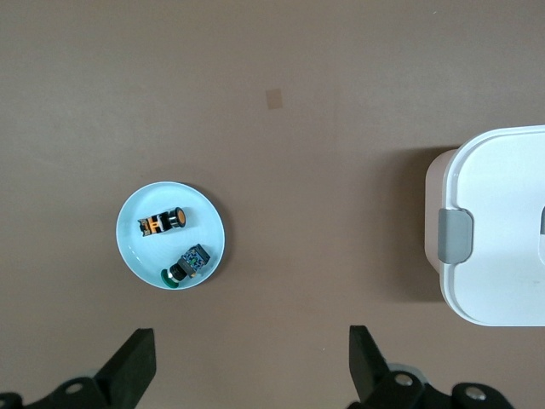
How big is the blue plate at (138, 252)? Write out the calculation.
Real size ≈ 18.0 cm
Edges: (170, 181), (170, 290)
Size in pixels = 290 - 181 = 109 px
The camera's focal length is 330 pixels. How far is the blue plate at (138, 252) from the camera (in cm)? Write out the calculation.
Depth = focal length * real size / size in pixels = 330 * 18.0 / 109 = 54.5 cm
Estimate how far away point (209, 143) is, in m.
0.53
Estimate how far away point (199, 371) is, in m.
0.61
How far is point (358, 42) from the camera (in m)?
0.49
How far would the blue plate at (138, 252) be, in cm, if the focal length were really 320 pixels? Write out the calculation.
Depth = focal length * real size / size in pixels = 320 * 18.0 / 109 = 52.8 cm
